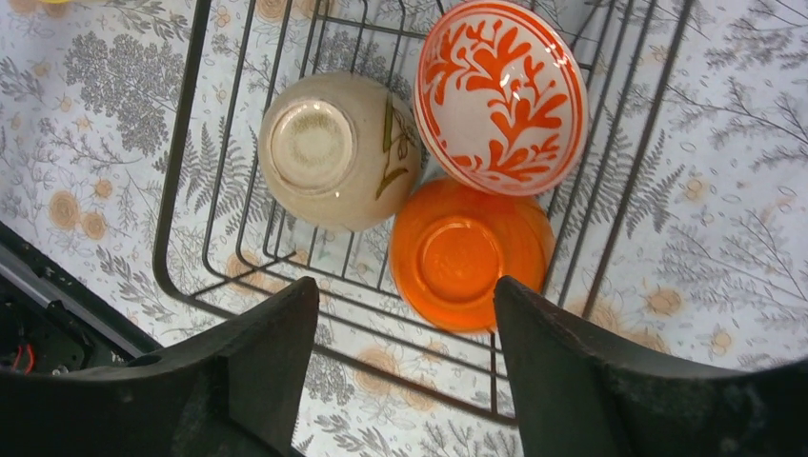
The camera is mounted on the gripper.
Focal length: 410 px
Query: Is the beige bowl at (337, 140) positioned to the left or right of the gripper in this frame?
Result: Looks like left.
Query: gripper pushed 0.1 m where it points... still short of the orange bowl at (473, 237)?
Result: no
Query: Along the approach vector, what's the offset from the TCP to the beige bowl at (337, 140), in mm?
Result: Around 122 mm forward.
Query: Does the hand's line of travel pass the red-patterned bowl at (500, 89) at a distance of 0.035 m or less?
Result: no
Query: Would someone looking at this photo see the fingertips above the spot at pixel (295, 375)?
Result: Yes.
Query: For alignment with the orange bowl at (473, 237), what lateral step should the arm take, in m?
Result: It's 0.04 m to the right.
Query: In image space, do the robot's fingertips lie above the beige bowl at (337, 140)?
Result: No.
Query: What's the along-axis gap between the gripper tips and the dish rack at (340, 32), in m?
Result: 0.26 m forward.
